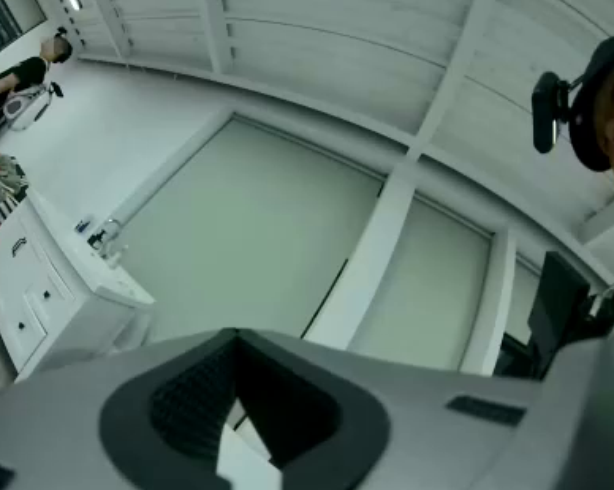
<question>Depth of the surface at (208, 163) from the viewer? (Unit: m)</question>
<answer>1.86 metres from the camera.</answer>
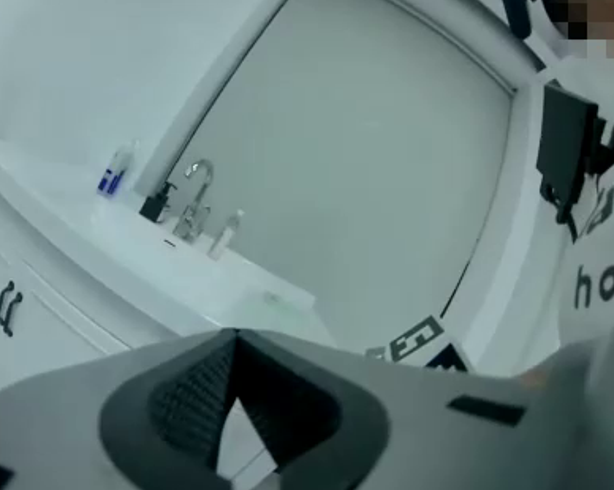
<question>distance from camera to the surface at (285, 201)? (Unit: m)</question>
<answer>The surface at (285, 201) sits about 1.03 metres away.</answer>
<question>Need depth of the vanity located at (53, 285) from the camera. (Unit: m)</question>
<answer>It's about 0.27 metres away.</answer>
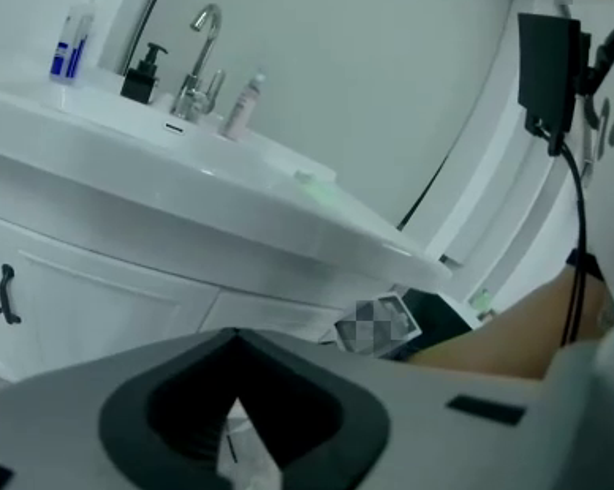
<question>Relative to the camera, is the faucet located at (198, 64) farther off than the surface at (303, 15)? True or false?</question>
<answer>false</answer>
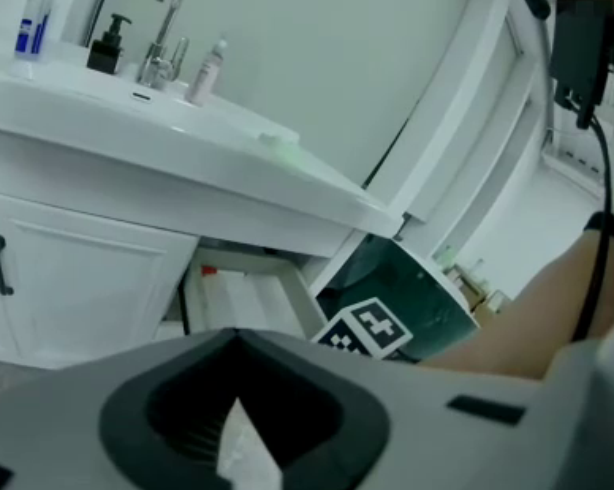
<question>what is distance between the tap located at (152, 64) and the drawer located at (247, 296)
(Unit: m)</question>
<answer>It comes to 0.59 metres.</answer>
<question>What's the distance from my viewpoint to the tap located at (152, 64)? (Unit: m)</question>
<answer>It's roughly 0.38 metres from the lens.</answer>
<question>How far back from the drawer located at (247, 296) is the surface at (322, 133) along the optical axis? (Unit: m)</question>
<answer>The gap is 0.62 metres.</answer>
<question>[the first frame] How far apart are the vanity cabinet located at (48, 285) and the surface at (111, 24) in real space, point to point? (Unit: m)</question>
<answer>3.53 metres</answer>
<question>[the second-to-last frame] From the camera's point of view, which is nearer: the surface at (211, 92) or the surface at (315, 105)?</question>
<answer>The surface at (211, 92), it seems.</answer>
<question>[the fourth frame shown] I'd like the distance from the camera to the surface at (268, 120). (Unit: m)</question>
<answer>It's about 0.70 metres away.</answer>
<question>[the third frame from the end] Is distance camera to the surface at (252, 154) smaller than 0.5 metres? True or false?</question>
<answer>false</answer>
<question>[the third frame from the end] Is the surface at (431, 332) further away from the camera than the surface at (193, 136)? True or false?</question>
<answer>false</answer>
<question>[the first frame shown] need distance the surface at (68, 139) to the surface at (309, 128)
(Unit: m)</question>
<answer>Just about 2.67 metres.</answer>
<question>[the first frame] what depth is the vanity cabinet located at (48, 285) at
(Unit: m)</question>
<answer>I'd say 0.70 metres.</answer>
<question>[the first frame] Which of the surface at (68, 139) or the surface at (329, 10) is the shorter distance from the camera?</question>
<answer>The surface at (329, 10).</answer>
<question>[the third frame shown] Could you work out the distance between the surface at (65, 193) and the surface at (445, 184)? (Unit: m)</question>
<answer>That's roughly 1.59 metres.</answer>
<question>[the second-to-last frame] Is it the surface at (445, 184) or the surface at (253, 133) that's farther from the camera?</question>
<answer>I think the surface at (445, 184).</answer>
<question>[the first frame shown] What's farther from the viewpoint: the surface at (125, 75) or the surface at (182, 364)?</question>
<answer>I think the surface at (125, 75).</answer>
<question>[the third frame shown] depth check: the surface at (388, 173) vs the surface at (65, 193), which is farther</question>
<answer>My answer is the surface at (388, 173).</answer>
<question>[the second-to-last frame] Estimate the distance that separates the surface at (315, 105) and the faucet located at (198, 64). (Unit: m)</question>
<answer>About 0.53 metres.</answer>
